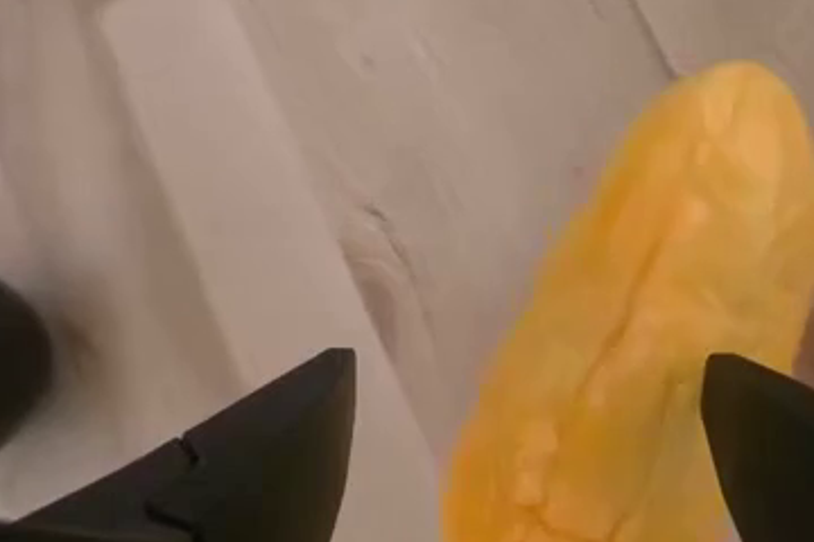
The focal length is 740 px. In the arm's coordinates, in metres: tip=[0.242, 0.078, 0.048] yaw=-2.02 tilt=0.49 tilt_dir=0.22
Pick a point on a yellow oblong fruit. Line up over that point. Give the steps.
Yellow oblong fruit: at (650, 351)
Where the gripper would land: (562, 366)
Error right in the picture ~ 0.015 m
Error up in the picture ~ 0.004 m
Picture right, in the arm's axes = (cos(yaw), sin(yaw)) = (cos(-2.02), sin(-2.02)) = (-0.434, -0.901)
Picture up, in the arm's axes = (-sin(yaw), cos(yaw)) = (0.901, -0.434)
Move = error right * picture right + error up * picture up = 0.015 * (-0.434, -0.901) + 0.004 * (0.901, -0.434) = (-0.003, -0.015) m
New position = tip + move = (0.242, 0.078) + (-0.003, -0.015) = (0.239, 0.063) m
Distance to move = sqrt((-0.003)**2 + (-0.015)**2) = 0.015 m
Already lined up (within 0.02 m)? 0.015 < 0.02, so yes
